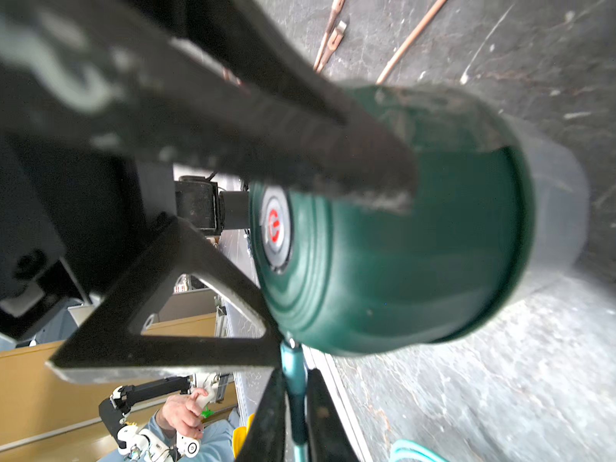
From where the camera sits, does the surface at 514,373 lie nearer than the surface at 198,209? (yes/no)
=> Yes
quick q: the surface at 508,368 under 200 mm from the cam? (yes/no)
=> Yes
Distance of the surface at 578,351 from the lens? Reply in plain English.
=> The camera sees the surface at 578,351 at a depth of 107 mm.
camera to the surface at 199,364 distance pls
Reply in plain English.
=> The surface at 199,364 lies at roughly 90 mm from the camera.
